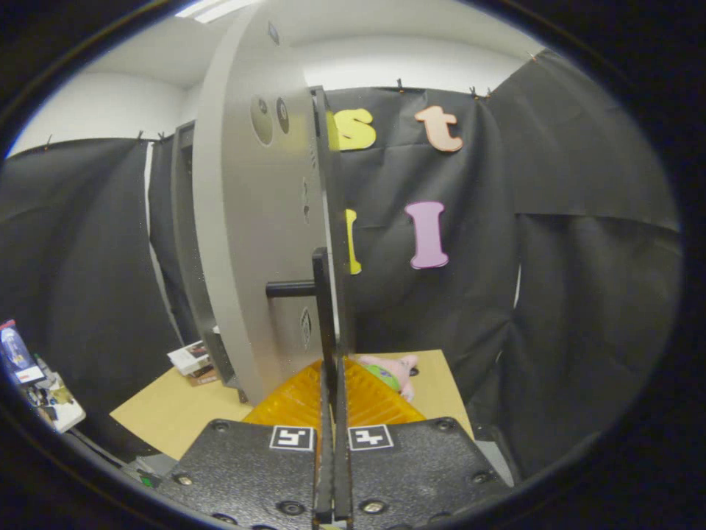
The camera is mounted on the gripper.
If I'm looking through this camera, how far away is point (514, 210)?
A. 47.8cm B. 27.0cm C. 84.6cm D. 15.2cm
C
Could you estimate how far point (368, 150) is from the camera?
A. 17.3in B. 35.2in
B
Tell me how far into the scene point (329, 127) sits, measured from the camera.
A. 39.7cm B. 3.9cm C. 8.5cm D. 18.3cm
A
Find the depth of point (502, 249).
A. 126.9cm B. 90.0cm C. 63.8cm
B
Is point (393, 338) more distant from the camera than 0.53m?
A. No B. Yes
B
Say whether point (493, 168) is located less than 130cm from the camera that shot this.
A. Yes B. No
A
